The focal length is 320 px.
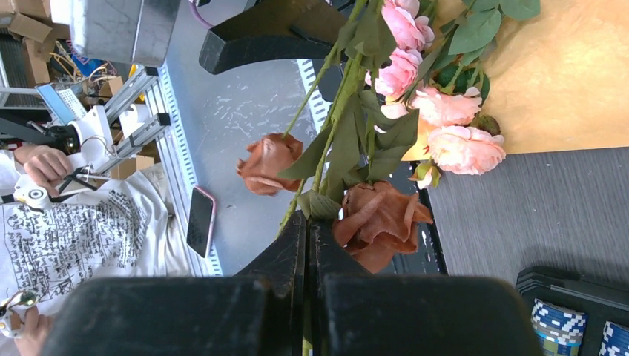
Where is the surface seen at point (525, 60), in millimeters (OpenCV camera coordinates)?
(211, -120, 320)

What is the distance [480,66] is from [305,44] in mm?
249

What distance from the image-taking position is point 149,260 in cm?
93.6

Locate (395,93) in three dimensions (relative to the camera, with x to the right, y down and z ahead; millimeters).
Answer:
(91, -98, 368)

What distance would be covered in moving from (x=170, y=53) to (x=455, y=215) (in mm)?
634

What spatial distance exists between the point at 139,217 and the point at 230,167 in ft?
1.545

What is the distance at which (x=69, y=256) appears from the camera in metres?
0.806

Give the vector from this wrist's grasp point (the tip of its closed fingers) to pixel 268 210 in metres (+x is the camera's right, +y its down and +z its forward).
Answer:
(-0.084, 0.040, 0.427)

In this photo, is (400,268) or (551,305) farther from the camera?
(400,268)

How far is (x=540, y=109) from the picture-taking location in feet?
1.048

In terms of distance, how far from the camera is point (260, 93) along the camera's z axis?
54.0 centimetres

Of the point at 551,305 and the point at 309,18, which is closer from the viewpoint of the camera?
the point at 309,18

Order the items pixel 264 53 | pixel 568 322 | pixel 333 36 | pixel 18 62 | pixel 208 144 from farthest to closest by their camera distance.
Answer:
pixel 18 62 → pixel 208 144 → pixel 568 322 → pixel 333 36 → pixel 264 53

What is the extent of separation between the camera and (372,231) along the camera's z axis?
5.29 inches

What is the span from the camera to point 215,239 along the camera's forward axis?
26.99 inches

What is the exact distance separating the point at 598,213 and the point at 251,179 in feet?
1.104

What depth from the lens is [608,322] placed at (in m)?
0.274

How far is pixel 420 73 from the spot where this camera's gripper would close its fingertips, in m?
0.257

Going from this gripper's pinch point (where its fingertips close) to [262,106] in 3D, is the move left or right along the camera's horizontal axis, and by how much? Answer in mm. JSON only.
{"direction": "left", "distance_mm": 89}

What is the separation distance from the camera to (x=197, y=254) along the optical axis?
2.337 feet

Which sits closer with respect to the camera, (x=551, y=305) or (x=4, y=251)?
(x=551, y=305)

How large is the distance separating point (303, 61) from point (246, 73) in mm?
123

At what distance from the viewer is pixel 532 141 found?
1.073ft

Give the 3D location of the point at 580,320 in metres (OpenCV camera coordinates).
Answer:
(0.233, 0.124, 0.280)

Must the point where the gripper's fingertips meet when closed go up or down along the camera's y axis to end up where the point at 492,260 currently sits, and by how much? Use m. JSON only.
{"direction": "down", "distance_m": 0.078}

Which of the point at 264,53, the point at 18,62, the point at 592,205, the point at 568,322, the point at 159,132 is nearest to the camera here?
the point at 264,53

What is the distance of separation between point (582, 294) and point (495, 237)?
0.095 meters
